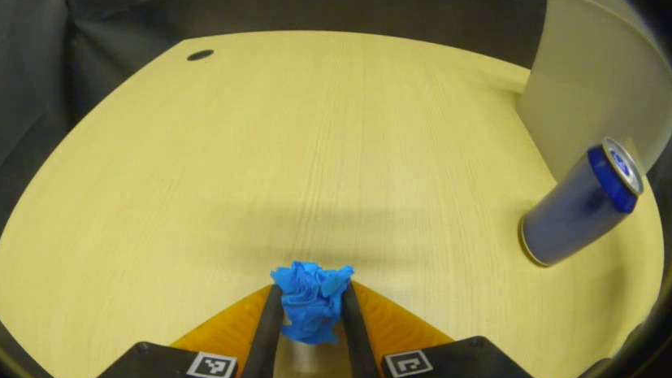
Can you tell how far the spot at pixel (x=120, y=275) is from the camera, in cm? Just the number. 14.3
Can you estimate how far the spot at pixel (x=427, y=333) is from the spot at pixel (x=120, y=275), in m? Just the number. 0.215
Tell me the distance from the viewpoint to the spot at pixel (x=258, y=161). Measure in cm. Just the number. 22.7
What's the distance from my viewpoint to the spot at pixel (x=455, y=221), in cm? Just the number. 19.9
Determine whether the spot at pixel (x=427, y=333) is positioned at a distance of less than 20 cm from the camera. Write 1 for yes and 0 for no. 1
